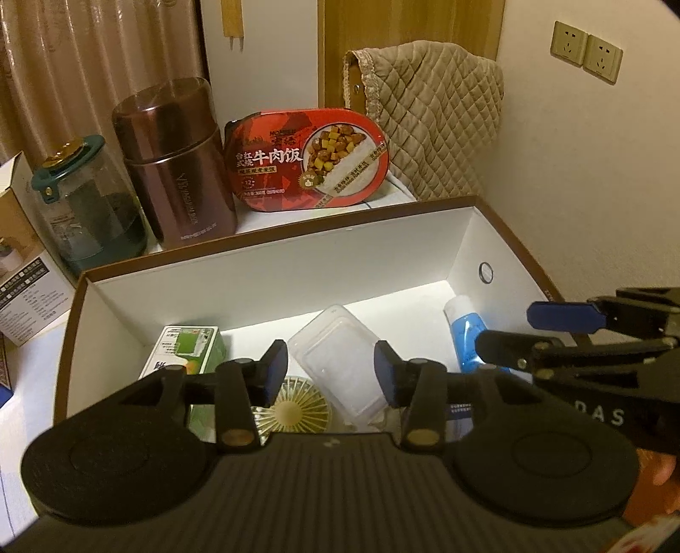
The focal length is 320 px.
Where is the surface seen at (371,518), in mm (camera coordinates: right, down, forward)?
(7, 40, 39)

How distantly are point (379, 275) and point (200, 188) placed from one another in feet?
0.68

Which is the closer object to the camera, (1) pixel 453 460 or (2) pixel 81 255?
(1) pixel 453 460

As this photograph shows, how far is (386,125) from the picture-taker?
0.47m

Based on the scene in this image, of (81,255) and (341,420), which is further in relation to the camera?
(81,255)

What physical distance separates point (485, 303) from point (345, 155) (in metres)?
0.24

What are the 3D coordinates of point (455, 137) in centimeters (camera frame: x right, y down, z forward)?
(25.6, -27.1, 57.6)

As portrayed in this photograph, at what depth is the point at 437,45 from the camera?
42.9cm

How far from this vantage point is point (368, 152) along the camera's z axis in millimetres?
376

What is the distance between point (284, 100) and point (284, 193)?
0.28 m

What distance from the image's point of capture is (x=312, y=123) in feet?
1.15

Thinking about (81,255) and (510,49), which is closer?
(81,255)

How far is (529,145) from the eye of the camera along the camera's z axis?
0.63m

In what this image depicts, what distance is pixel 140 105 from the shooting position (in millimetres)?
236

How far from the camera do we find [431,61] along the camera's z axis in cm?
43.6

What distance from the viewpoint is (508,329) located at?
245mm

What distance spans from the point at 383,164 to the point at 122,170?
1.063ft
